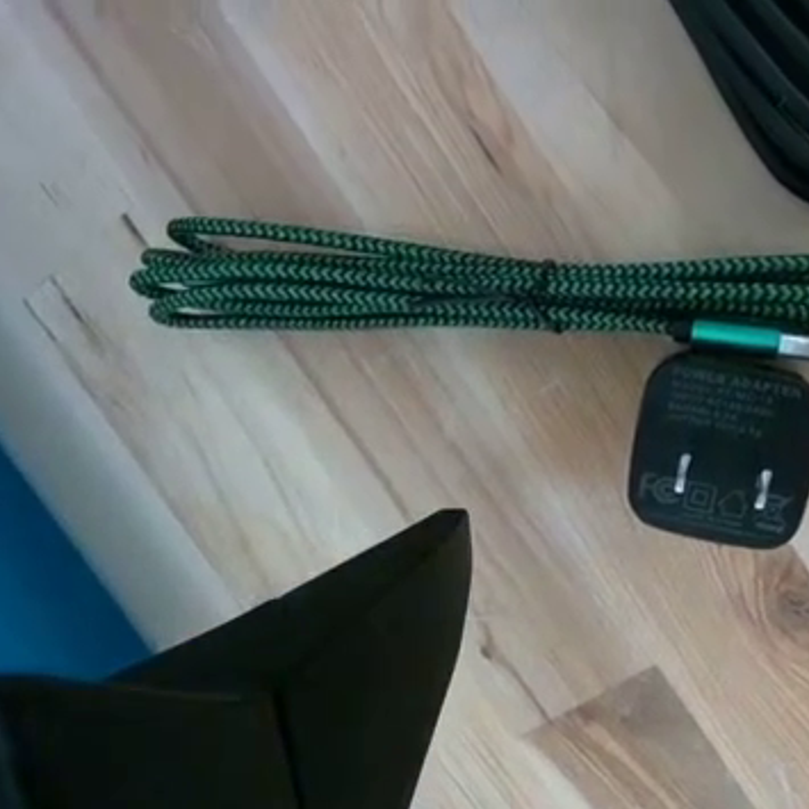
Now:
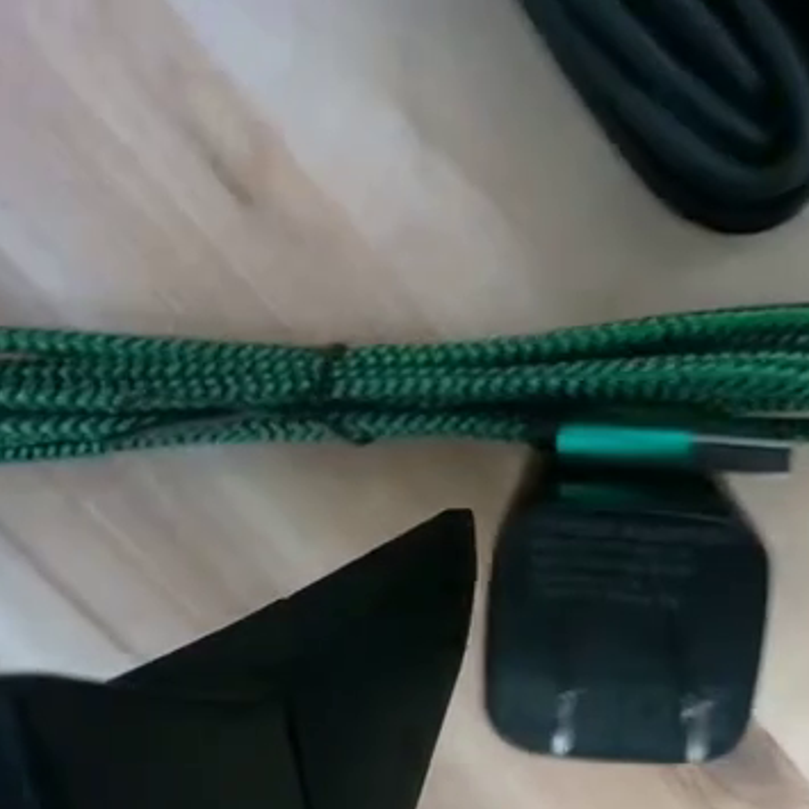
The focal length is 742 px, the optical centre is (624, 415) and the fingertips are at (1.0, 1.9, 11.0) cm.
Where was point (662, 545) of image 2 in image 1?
[755, 393]
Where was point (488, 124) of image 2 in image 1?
[662, 121]
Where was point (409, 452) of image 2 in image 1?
[585, 349]
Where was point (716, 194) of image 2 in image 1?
out of view
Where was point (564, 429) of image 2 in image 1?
[696, 323]
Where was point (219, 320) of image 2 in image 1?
[470, 245]
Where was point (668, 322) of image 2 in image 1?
[773, 260]
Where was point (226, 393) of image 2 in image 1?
[480, 284]
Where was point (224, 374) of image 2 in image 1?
[478, 273]
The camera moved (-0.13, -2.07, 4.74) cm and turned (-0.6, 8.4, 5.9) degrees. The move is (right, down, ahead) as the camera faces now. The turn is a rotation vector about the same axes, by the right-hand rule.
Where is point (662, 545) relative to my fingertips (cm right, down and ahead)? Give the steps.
Match in image 1: (755, 393)
Lens distortion: small
With the camera's turn undone = (755, 393) rotated by (0.6, -8.4, -5.9) degrees = (642, 378)
Shift in y = 378 - 545 = -167 px
Pixels from centre = 378 - 415 = -37 px
Depth = (focal length · move down - pixels from centre · move ahead) / shift = (742 · (-2.07) - (-37) · 4.74) / (-167) = (-1535.94 - (-175.38)) / (-167) = -1360.56 / (-167) = 8.1 cm
Right of the camera = (x - centre x) · depth / focal length = (662 - 624) · 8.1 / 742 = 0.4 cm
Down from the camera = (y - centre y) · depth / focal length = (545 - 415) · 8.1 / 742 = 1.4 cm
From the fingertips = (right, down, depth) - fingertips = (0.4, 1.4, 8.1) - (1.0, 1.9, 11.0) = (-0.6, -0.5, -2.9) cm
Between the fingers? maybe
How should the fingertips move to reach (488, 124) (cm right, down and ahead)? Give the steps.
Match in image 1: (662, 121)
Lens distortion: small
With the camera's turn undone = (662, 121) rotated by (0.6, -8.4, -5.9) degrees = (522, 113)
Shift in x = 522 - 488 = 34 px
Pixels from centre = 522 - 624 = -102 px
Depth = (focal length · move right - pixels from centre · move ahead) / shift = (742 · (-0.13) - (-102) · 4.74) / 34 = (-96.46 - (-483.48)) / 34 = 387.02 / 34 = 11.4 cm
Right of the camera = (x - centre x) · depth / focal length = (488 - 624) · 11.4 / 742 = -2.1 cm
Down from the camera = (y - centre y) · depth / focal length = (124 - 415) · 11.4 / 742 = -4.5 cm
From the fingertips = (right, down, depth) - fingertips = (-2.1, -4.5, 11.4) - (1.0, 1.9, 11.0) = (-3.1, -6.4, 0.4) cm
Between the fingers? no
